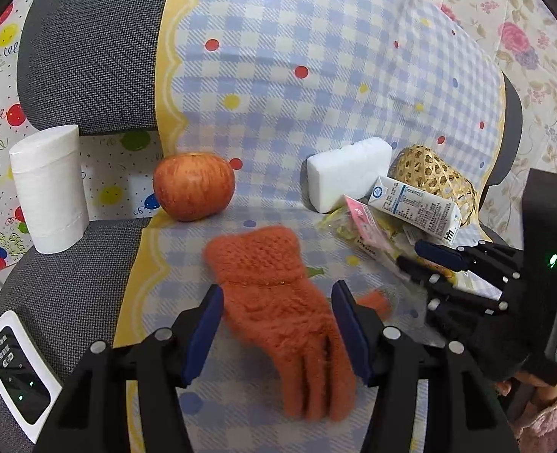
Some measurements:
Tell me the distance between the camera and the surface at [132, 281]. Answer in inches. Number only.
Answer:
6.1
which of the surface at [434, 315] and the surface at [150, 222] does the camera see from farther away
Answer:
surface at [150, 222]
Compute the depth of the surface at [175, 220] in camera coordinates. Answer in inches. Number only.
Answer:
8.3
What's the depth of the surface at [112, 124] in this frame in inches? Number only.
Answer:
6.5
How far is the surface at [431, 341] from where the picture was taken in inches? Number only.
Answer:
5.6
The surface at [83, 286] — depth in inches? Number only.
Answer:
5.3
